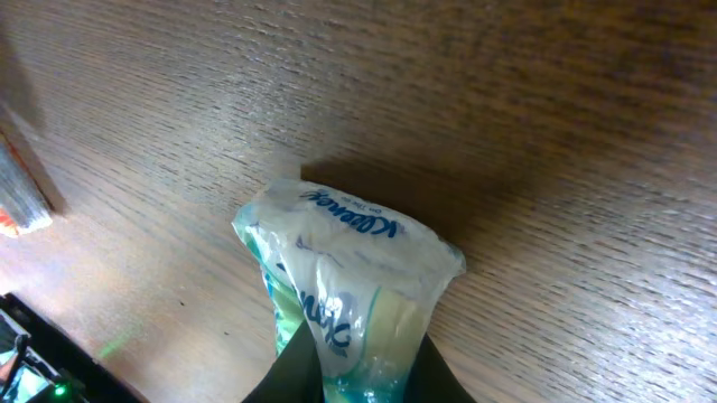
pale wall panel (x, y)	no pale wall panel visible
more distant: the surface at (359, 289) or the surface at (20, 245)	the surface at (20, 245)
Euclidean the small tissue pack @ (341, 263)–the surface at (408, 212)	0.9 inches
